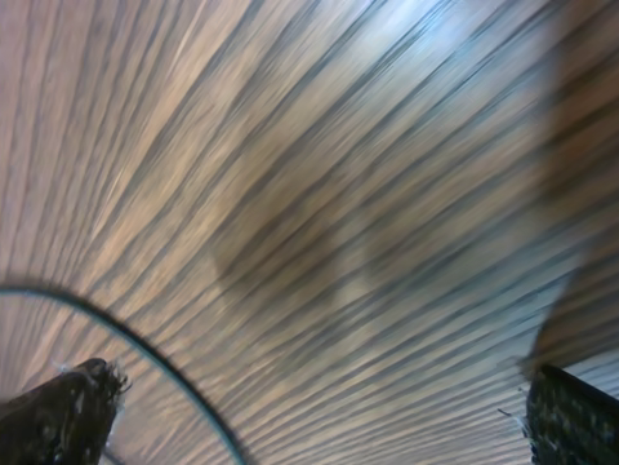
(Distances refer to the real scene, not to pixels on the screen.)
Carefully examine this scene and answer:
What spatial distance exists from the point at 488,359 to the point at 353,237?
4.6 centimetres

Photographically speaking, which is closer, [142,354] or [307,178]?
[307,178]

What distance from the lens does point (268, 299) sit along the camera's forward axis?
124mm

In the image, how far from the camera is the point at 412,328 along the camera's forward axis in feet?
0.353

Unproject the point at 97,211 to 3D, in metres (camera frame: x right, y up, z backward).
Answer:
(-0.068, 0.007, -0.138)

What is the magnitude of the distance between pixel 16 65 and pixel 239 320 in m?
0.098

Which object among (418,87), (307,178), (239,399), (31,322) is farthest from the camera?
(31,322)

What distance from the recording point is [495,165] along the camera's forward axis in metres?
0.079

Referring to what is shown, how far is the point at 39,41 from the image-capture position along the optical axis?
11.3 cm

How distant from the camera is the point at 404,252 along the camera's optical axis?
0.320 ft

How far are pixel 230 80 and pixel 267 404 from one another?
4.42 inches

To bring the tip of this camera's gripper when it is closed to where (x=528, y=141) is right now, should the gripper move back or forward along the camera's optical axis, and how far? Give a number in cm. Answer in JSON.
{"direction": "back", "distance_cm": 2.0}

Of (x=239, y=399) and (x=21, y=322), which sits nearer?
(x=239, y=399)

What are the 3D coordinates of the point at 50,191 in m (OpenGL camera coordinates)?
(-0.086, 0.014, -0.143)

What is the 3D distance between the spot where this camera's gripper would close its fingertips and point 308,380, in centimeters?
4.3

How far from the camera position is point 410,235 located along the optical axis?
0.095m

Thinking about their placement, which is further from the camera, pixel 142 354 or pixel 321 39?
pixel 142 354

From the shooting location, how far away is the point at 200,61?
0.314 ft

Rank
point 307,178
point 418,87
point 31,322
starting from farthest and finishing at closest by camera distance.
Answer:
point 31,322 → point 307,178 → point 418,87

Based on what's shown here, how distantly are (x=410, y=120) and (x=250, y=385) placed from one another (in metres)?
0.110

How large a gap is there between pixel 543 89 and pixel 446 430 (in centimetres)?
9.7

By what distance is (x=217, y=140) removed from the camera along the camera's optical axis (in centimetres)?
10.4

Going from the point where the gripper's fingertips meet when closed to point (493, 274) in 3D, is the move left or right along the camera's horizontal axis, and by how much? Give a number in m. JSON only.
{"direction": "right", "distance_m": 0.037}

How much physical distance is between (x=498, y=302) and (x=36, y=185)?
149 millimetres

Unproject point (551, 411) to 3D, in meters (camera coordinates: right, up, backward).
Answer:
(0.051, -0.037, -0.085)

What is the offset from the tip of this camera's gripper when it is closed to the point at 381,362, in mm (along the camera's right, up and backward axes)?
(16, -2, -23)

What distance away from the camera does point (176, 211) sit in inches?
4.82
